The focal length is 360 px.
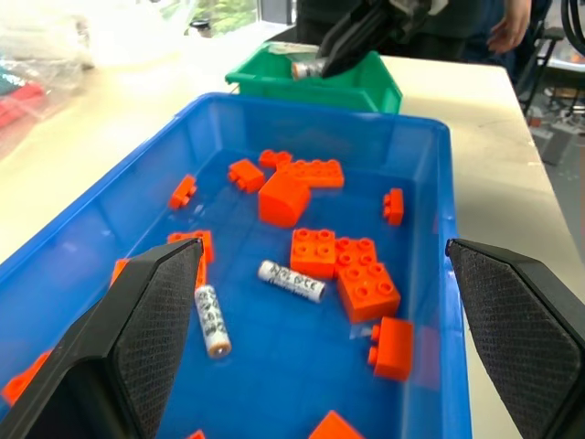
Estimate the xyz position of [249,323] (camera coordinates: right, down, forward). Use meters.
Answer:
(-0.026, 0.062, 0.222)

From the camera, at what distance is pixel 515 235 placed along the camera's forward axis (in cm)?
29.0

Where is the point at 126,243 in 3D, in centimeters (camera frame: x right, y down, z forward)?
(-11.8, 1.4, 25.6)

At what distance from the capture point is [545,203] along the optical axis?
12.98 inches

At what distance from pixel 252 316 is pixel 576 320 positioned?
7.30 inches

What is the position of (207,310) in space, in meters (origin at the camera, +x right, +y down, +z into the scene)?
(-0.051, 0.052, 0.216)

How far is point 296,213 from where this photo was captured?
273mm

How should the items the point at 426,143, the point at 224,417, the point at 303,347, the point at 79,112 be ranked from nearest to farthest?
the point at 224,417 → the point at 303,347 → the point at 426,143 → the point at 79,112

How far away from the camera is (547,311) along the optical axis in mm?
63

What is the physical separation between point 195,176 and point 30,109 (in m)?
0.264

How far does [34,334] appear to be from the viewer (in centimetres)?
19.5

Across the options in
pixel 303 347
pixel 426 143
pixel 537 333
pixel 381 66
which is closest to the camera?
pixel 537 333

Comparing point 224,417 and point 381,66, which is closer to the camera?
point 224,417

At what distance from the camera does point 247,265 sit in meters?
0.256

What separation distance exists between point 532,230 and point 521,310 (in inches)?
10.99

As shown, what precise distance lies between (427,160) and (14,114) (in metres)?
0.456

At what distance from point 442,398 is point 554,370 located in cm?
8.8

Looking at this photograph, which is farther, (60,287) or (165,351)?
(60,287)

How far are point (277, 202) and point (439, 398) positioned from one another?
17.0 centimetres

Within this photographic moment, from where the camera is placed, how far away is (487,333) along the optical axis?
0.264 ft

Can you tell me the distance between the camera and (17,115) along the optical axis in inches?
16.26

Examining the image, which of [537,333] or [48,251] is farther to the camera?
[48,251]

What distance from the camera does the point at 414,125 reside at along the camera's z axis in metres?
0.305
